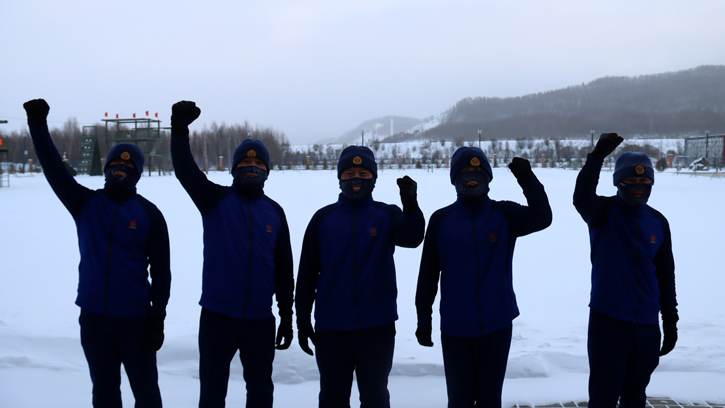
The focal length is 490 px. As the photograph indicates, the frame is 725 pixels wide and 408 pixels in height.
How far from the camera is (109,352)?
2471mm

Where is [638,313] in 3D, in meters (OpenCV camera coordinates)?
(1.43, 0.57, 2.54)

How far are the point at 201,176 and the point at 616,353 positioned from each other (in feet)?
7.84

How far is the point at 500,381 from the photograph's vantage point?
240 centimetres

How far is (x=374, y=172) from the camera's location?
273cm

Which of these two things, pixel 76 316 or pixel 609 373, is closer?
pixel 609 373

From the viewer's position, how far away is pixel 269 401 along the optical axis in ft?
8.39

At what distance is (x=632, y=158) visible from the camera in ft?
8.79

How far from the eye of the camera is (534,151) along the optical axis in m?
70.2

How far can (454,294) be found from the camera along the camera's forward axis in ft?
8.12

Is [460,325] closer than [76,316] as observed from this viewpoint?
Yes

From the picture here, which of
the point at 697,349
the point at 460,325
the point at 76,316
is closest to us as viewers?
the point at 460,325

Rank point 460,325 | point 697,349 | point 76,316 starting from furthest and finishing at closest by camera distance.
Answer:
1. point 76,316
2. point 697,349
3. point 460,325

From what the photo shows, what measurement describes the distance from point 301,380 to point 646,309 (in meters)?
2.29

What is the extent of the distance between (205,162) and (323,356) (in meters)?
39.1

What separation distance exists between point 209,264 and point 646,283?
7.62 ft

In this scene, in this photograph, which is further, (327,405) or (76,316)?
(76,316)

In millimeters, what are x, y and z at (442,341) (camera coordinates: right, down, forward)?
(406, 702, 2494)

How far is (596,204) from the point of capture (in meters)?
2.63

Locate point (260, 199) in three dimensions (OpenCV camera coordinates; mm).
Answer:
(-579, -26, 2766)

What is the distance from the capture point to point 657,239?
8.58ft

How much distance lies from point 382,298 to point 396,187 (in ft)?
51.9

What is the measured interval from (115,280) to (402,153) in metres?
77.7
